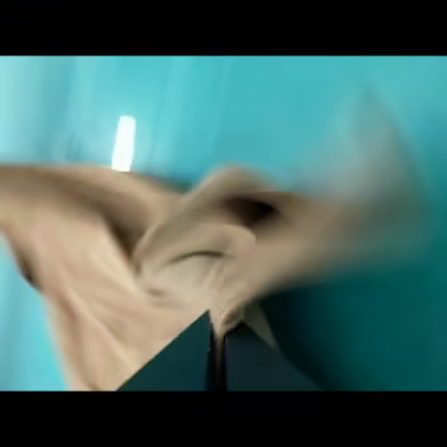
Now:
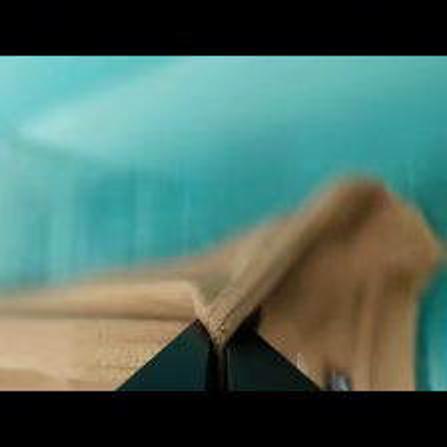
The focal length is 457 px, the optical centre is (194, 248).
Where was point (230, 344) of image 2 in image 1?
on the gripper
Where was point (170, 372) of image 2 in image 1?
on the gripper
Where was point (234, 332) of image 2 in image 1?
on the gripper
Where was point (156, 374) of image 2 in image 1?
on the gripper
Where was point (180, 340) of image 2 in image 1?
on the gripper
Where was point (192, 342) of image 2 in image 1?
on the gripper
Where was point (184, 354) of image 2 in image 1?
on the gripper
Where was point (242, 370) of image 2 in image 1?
on the gripper
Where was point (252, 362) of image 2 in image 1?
on the gripper
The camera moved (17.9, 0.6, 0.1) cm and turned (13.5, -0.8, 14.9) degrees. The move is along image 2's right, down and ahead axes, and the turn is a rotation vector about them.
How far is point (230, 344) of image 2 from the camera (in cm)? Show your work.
In image 1: it moves with the camera, so can't triangulate
Depth by eye ≈ 15.9 cm
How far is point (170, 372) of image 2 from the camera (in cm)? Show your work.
In image 1: it moves with the camera, so can't triangulate
Depth by eye ≈ 13.7 cm
